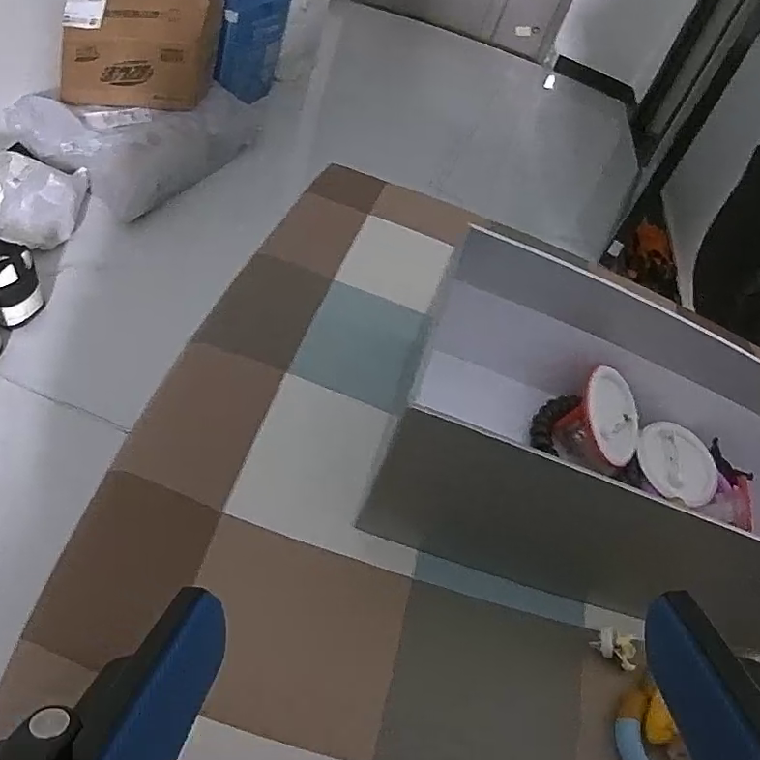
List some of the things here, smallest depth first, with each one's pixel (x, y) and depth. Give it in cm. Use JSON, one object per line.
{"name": "small round container", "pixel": [601, 434], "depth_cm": 22.5}
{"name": "small round container", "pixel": [672, 460], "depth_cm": 23.9}
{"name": "clear plastic bag", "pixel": [134, 160], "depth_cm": 78.5}

